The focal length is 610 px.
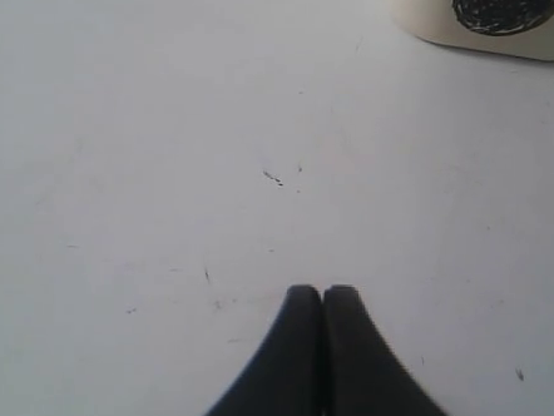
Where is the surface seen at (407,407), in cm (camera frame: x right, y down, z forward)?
(1.6, 2.5, 7.8)

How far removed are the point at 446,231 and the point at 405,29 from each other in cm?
18.5

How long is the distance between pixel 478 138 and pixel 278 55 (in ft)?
0.445

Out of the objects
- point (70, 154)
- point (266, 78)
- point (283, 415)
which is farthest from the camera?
point (266, 78)

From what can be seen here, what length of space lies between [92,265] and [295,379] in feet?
0.644

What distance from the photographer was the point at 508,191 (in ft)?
1.039

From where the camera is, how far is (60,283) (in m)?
0.257

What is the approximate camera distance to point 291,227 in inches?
11.32

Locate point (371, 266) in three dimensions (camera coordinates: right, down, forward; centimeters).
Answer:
(4.2, 2.6, 27.5)

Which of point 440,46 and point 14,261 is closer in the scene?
point 14,261

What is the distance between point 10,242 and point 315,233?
0.428ft

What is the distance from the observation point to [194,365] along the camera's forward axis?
236mm

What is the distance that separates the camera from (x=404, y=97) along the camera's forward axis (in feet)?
1.211

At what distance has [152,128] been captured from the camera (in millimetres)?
330

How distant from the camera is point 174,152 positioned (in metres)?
0.318

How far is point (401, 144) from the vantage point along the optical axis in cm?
33.7

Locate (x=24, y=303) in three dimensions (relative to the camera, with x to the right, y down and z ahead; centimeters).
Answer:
(-9.7, 3.7, 25.0)

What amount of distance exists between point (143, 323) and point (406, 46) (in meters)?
0.264

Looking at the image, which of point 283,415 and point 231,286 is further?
point 231,286

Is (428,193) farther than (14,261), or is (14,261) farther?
(428,193)

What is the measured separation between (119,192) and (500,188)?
0.630 ft

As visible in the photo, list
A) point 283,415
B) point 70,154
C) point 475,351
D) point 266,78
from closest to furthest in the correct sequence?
1. point 283,415
2. point 475,351
3. point 70,154
4. point 266,78

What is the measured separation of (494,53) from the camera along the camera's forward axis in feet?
1.327
